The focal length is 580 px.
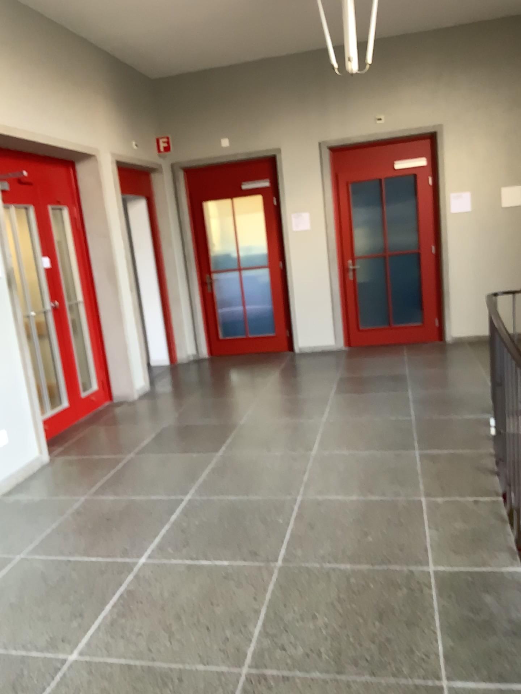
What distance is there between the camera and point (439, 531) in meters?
2.88

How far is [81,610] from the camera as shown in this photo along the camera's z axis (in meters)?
2.54

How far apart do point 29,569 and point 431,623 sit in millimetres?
1932

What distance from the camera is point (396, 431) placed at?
427cm

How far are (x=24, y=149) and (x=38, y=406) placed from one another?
80.0 inches

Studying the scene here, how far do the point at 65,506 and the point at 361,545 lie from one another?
72.5 inches

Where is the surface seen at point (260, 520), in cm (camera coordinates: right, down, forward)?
(-1, 95, 316)

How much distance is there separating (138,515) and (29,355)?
1.75 m

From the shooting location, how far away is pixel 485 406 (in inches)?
180

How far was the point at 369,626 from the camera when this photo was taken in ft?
7.38

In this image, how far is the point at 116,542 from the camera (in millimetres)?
3086

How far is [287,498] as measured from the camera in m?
3.38

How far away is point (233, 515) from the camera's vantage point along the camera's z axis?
3.25 meters

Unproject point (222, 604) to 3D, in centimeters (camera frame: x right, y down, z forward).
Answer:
(-17, 110, 247)

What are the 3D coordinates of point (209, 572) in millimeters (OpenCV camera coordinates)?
(-246, 1062, 2723)

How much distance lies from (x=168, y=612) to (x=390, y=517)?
4.08 feet

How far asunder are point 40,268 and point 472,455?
3.68m

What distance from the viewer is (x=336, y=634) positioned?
2.22 m
